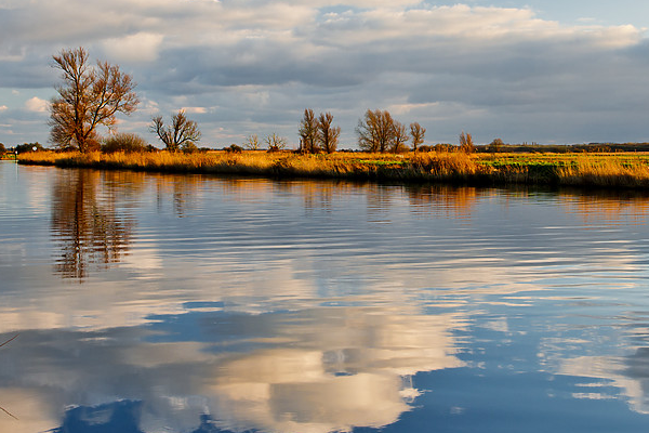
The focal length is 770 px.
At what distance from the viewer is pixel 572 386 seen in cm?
721

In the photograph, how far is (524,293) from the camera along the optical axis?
11.6 metres

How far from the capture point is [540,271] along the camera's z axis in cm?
1365

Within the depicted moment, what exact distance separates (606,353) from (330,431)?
3.51m

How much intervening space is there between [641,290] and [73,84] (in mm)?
72768

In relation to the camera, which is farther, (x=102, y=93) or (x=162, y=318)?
(x=102, y=93)

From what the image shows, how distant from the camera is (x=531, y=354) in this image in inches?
328

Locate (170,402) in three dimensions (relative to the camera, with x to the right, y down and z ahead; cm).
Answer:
(-135, 162, 705)

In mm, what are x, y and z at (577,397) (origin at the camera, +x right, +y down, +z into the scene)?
(2235, 1589, 6929)

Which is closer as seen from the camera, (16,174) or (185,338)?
(185,338)

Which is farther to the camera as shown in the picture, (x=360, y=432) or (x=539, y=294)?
(x=539, y=294)

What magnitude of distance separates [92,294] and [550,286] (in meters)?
7.10

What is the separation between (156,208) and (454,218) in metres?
11.0

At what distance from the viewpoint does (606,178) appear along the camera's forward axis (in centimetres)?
3663

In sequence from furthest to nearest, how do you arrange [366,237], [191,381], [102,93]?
[102,93] → [366,237] → [191,381]

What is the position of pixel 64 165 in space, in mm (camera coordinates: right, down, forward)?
(-25812, -5201, 77548)

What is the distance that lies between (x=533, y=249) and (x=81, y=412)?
11763 mm

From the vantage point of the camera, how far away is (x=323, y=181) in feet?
152

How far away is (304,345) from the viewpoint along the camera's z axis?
28.7 ft

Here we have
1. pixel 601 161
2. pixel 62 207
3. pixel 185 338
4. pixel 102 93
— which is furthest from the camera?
pixel 102 93

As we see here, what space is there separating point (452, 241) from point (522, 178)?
23.1 metres

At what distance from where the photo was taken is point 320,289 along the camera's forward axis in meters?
12.3

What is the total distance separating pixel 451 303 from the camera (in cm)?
1107
